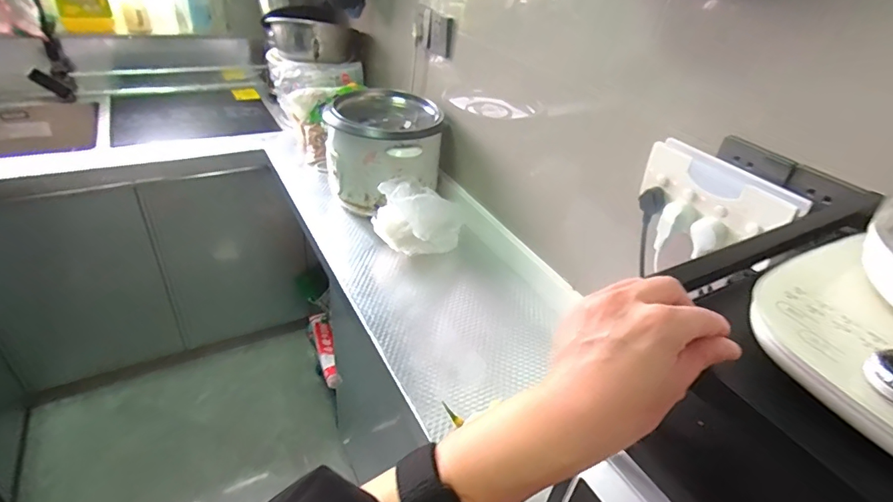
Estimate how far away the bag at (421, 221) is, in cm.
99.1
